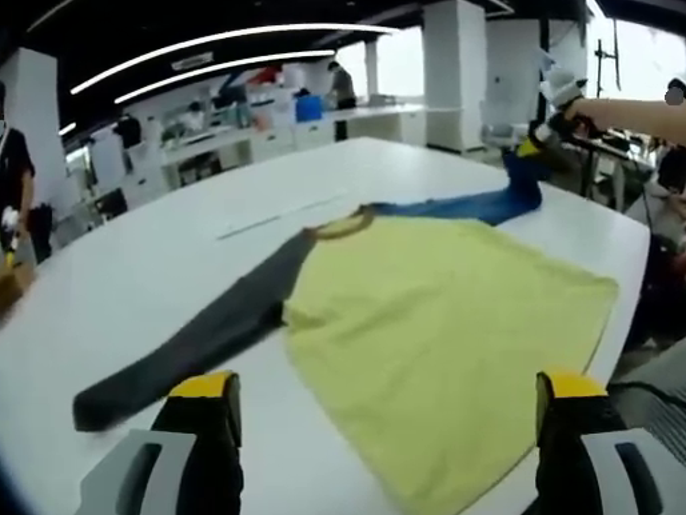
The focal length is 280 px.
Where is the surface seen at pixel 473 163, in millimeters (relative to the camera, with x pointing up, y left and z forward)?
(282, -376, 740)

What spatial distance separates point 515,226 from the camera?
41.2 centimetres

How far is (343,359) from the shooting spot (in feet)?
0.834

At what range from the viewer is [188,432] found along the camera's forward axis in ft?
0.220

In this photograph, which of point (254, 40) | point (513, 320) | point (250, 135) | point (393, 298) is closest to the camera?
point (513, 320)

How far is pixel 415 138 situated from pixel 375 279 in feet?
10.249

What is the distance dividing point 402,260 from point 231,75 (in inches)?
255.26

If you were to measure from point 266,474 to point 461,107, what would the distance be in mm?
4382

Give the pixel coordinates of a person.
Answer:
[2,183]

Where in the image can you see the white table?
(122, 276)

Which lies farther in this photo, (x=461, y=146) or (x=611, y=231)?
(x=461, y=146)

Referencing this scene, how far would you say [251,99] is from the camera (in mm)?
5194

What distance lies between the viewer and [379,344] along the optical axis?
26.3 centimetres

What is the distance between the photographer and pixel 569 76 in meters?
0.284

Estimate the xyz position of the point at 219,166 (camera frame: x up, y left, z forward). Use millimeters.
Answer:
(1545, 2176, 4398)

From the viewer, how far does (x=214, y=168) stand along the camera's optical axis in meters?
4.366

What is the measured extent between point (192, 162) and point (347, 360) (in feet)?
16.995

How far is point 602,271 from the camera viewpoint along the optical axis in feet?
0.910

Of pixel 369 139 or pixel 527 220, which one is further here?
pixel 369 139
